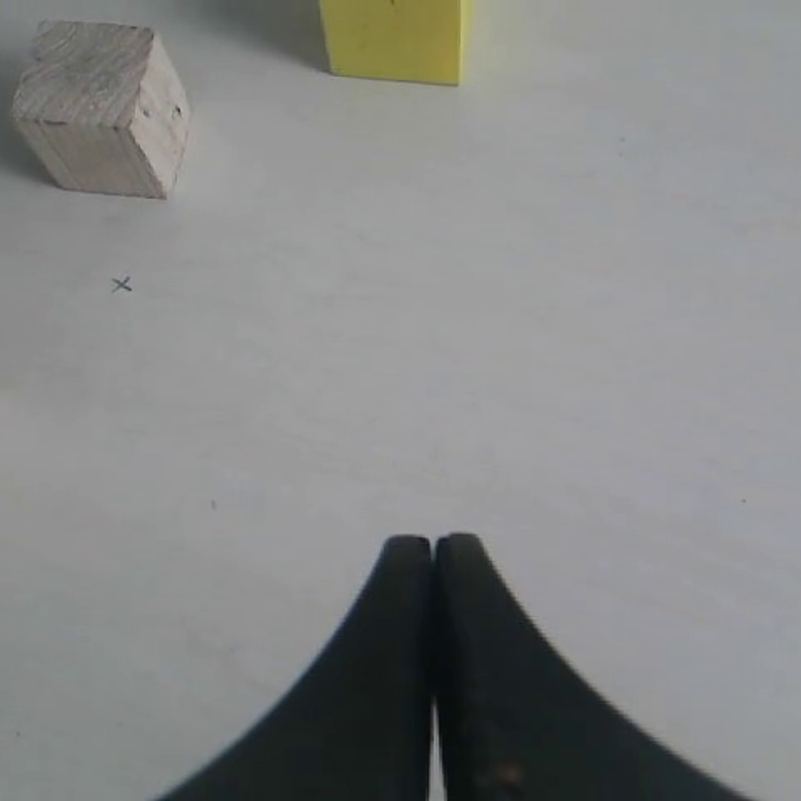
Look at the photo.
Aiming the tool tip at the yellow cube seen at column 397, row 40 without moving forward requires 0.3 in to the left and 3.2 in up.
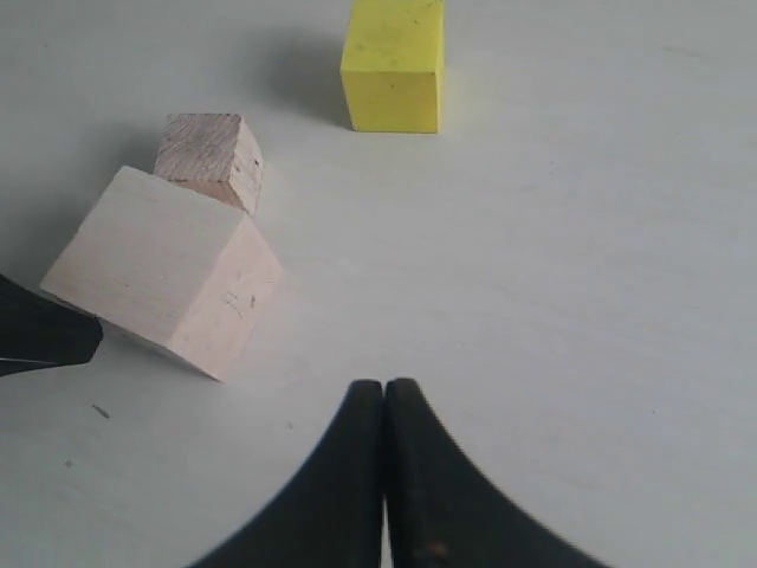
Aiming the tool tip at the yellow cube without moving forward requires 0.5 in to the right and 2.5 in up.
